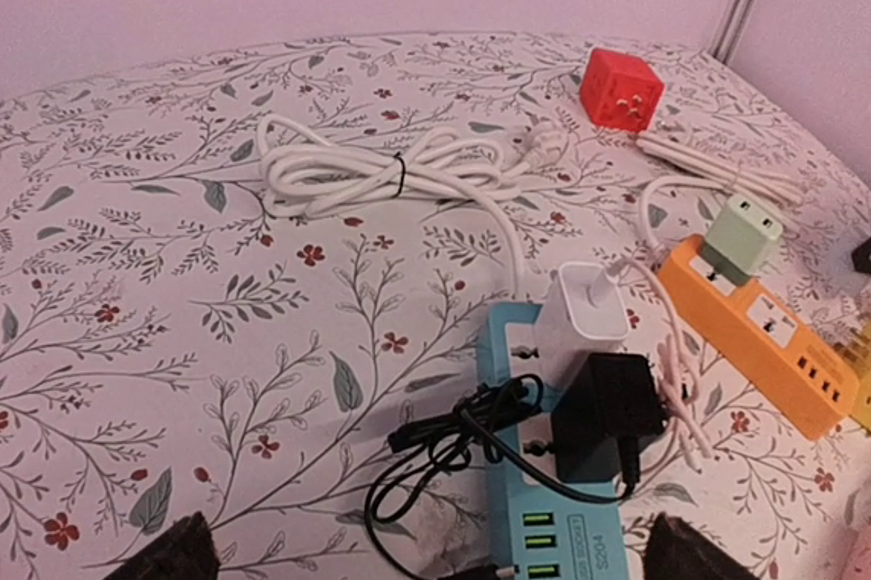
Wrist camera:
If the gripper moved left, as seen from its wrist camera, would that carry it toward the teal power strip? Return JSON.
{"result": "no"}
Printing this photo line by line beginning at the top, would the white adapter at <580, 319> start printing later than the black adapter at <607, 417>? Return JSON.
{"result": "no"}
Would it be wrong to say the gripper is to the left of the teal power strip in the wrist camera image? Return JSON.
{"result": "no"}
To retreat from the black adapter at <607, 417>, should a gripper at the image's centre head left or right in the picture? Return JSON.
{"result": "left"}
